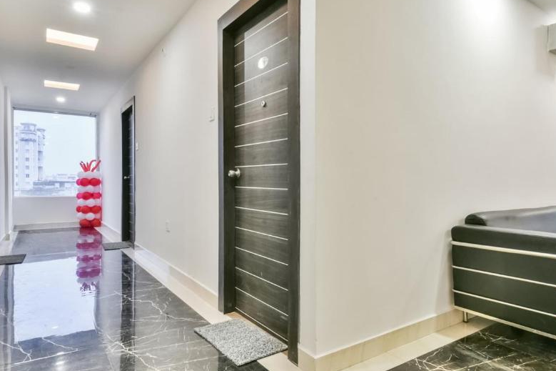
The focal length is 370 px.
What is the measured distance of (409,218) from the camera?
2.36 meters

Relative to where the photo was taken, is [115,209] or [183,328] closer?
[183,328]

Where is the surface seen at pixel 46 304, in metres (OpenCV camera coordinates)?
(-1.90, 0.97, 3.10)

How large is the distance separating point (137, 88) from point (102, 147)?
3452 millimetres

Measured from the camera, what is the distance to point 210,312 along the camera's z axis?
293 centimetres

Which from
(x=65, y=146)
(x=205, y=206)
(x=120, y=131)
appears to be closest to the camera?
(x=205, y=206)

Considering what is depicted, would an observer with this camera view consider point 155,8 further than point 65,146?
No

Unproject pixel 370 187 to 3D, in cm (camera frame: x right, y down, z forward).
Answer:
(54, 1, 214)

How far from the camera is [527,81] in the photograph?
3.18 m

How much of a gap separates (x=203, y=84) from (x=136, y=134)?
2.64m

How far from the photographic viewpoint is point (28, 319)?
2.78m

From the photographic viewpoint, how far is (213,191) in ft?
10.1

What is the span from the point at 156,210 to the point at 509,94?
3.92 meters

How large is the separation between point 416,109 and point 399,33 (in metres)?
0.49

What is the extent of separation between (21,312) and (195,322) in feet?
4.62

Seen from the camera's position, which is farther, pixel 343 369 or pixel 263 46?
pixel 263 46

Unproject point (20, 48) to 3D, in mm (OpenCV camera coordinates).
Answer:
(-3306, -1763, 4668)

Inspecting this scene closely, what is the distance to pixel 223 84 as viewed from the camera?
2.85 metres

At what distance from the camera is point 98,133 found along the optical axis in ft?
29.4

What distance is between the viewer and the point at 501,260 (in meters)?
2.32

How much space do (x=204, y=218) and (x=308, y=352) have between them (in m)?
1.63

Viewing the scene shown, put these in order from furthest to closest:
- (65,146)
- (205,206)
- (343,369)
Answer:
(65,146)
(205,206)
(343,369)

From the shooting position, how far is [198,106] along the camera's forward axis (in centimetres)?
336
